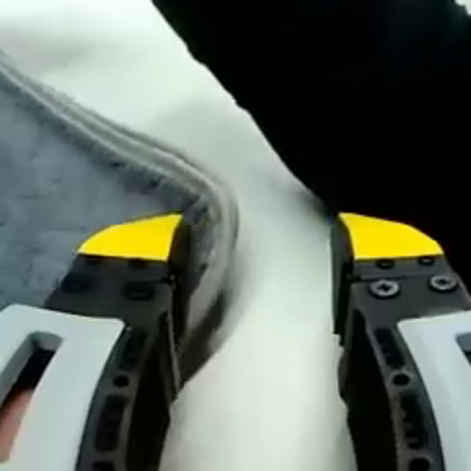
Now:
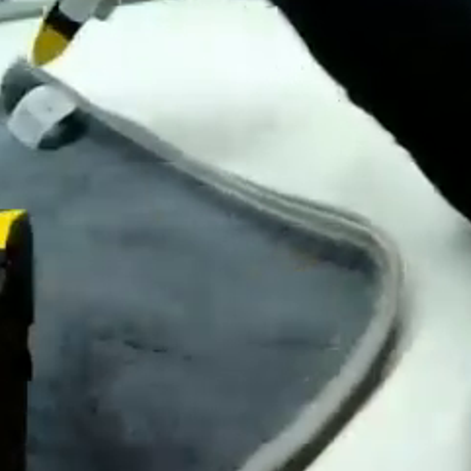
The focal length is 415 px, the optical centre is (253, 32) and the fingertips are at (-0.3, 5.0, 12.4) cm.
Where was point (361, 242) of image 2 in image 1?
[193, 187]
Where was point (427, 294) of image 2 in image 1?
[263, 253]
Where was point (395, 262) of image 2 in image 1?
[228, 212]
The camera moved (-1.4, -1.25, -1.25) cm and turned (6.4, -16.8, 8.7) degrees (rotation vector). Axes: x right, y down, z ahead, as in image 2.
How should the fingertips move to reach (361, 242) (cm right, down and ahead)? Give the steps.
In image 1: (193, 187)
Lens distortion: too large to triangulate
Estimated depth ≈ 15.4 cm
Right of the camera ≈ 4.5 cm
Down from the camera ≈ 8.8 cm
From the fingertips = (right, down, depth) − fingertips = (4.5, 8.8, 15.4) − (-0.3, 5.0, 12.4) = (4.8, 3.8, 3.0) cm
Between the fingers? no
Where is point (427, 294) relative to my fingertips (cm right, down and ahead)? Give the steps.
In image 1: (263, 253)
Lens distortion: too large to triangulate
Estimated depth ≈ 13.8 cm
Right of the camera ≈ 7.3 cm
Down from the camera ≈ 11.0 cm
From the fingertips = (right, down, depth) − fingertips = (7.3, 11.0, 13.8) − (-0.3, 5.0, 12.4) = (7.6, 6.0, 1.4) cm
Between the fingers? no
